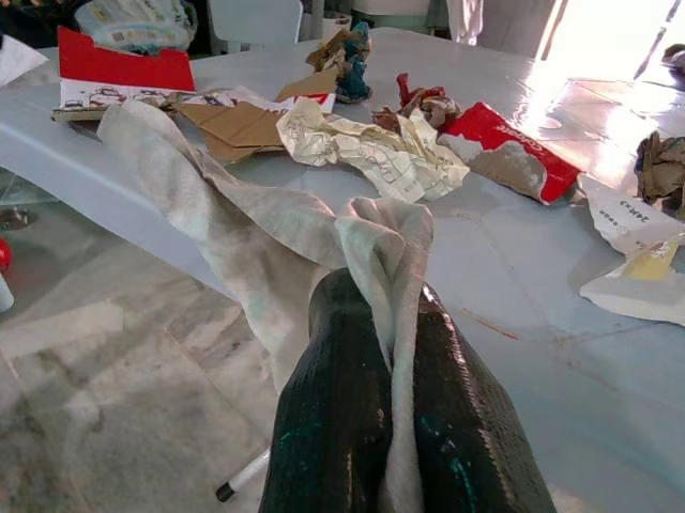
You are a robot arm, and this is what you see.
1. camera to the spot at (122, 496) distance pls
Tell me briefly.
Roughly 31.6 inches from the viewpoint.
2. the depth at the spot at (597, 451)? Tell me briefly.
Approximately 6.8 inches.
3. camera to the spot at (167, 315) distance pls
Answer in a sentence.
It's 44.1 inches away.
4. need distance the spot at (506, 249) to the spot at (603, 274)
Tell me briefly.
Somewhere around 2.2 inches.
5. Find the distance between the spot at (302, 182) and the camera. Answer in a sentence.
I'd estimate 12.0 inches.
